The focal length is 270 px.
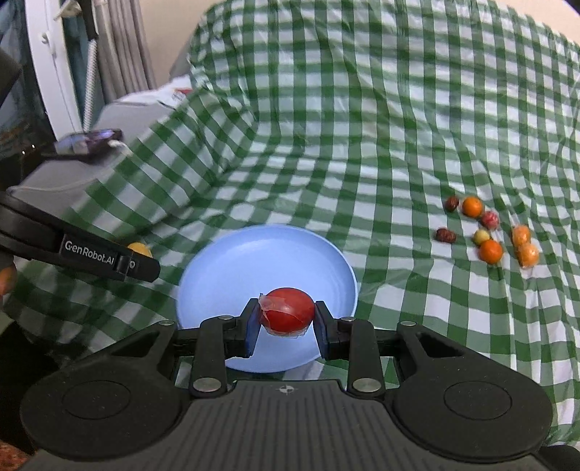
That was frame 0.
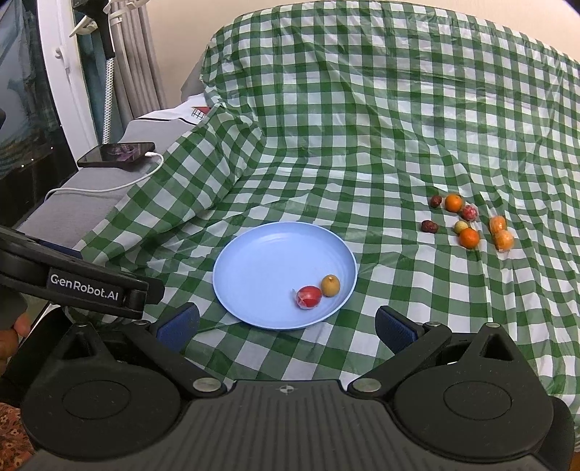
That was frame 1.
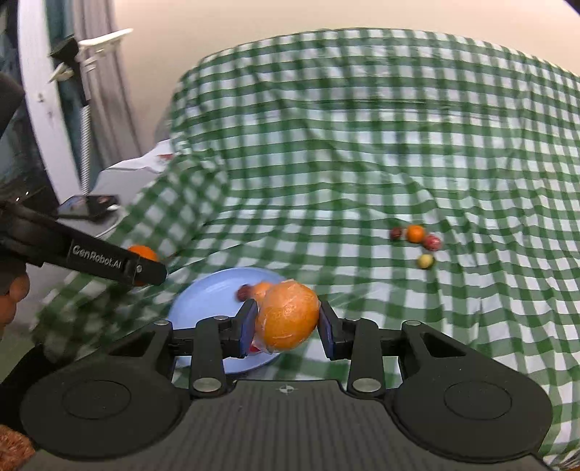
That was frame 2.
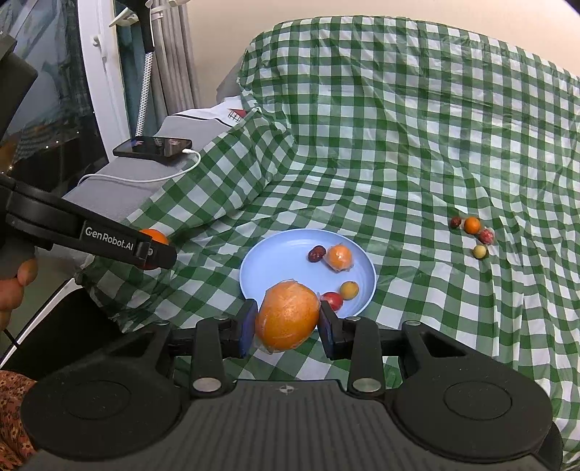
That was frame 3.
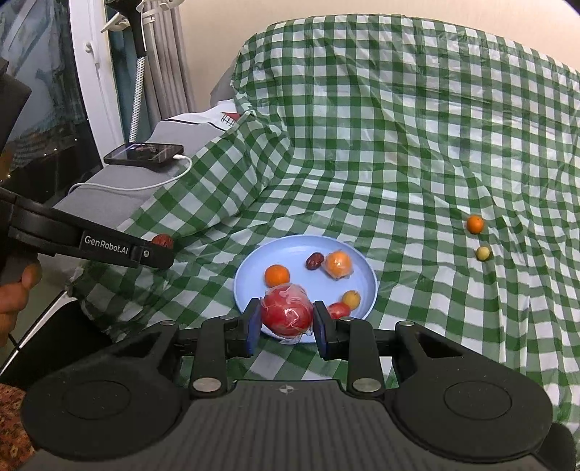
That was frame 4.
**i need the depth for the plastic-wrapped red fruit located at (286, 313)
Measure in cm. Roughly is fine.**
13

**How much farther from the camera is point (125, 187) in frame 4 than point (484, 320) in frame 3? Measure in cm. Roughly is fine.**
5

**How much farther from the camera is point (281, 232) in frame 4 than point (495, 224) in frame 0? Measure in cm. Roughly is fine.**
15

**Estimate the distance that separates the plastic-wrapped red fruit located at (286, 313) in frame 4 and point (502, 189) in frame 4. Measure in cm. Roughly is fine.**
66

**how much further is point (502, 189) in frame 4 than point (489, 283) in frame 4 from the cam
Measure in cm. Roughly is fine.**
15

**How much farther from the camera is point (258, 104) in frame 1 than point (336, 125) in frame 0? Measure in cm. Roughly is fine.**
11

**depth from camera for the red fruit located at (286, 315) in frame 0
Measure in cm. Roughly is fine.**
13

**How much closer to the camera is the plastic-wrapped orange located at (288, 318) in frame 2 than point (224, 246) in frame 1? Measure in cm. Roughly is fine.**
32

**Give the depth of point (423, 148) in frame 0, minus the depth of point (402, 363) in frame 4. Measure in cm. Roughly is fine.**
40

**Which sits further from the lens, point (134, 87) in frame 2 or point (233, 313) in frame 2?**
point (134, 87) in frame 2

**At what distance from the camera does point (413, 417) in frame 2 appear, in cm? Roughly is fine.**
4

